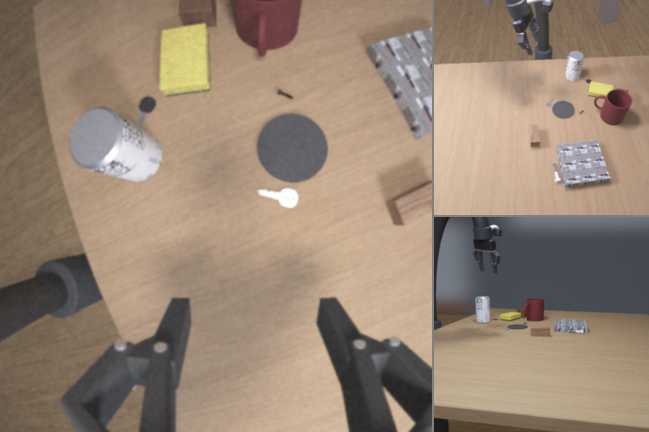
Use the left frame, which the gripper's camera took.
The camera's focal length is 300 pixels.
Should the hand be moved left or right to match up with the coaster at column 292, row 148?
Right.

Tell the distance of the fingers tips to the can at column 114, row 145.
0.214 m.

What offset, measured in the gripper's frame, separates the fingertips from the block at column 415, row 202?
0.209 m to the right / 0.010 m up / 0.196 m forward.

In the end effector's frame, what displacement reaches the sponge at column 184, row 61?
0.075 m to the left / 0.180 m up / 0.280 m forward.

